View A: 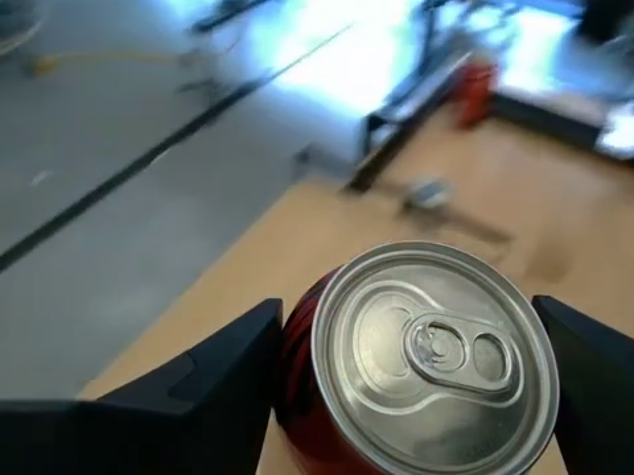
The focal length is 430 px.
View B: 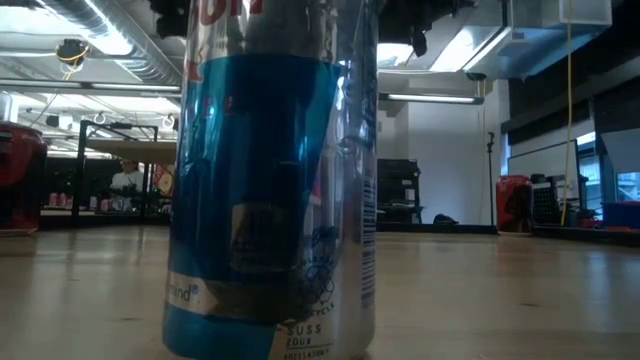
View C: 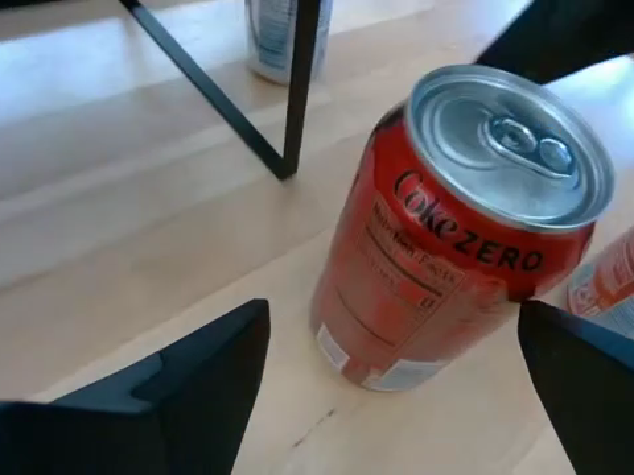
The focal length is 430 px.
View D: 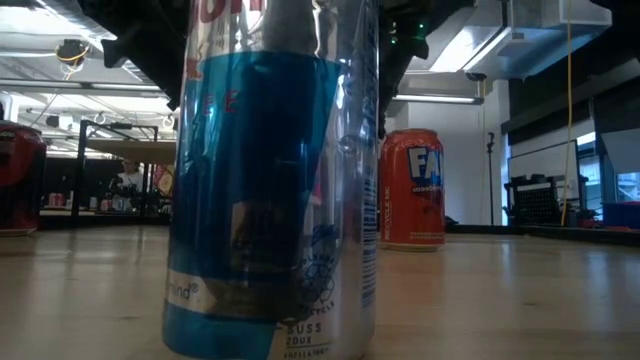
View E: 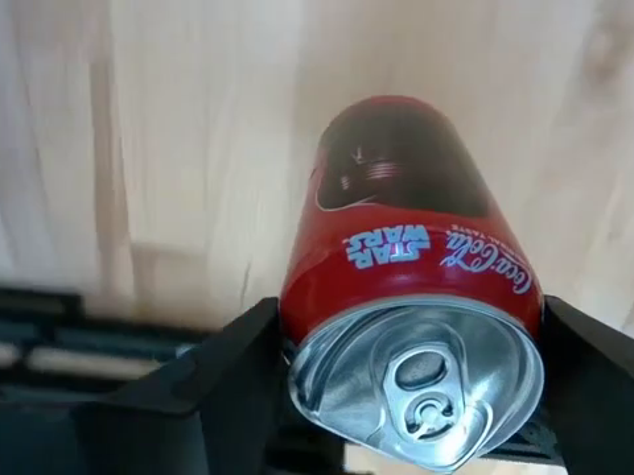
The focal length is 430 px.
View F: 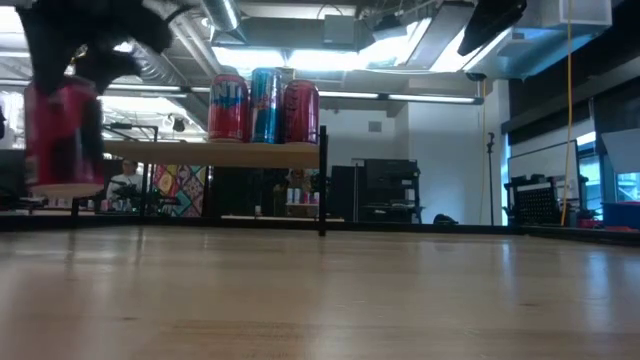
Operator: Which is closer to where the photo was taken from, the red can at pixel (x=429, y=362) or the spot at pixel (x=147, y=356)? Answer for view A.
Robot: The red can at pixel (x=429, y=362) is in front.
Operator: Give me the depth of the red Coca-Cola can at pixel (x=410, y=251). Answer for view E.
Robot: Estimated at 0.08 m.
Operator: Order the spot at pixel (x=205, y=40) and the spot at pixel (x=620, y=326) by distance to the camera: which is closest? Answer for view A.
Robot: The spot at pixel (x=620, y=326) is nearer the lens.
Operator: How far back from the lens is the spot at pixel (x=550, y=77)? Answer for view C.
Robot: Roughly 0.12 m.
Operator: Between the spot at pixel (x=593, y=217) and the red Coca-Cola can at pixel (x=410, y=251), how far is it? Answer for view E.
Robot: Roughly 0.23 m.
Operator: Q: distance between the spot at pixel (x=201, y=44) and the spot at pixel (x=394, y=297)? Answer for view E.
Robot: 0.20 m
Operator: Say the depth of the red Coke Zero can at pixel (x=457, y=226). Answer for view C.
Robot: 0.09 m from the camera.
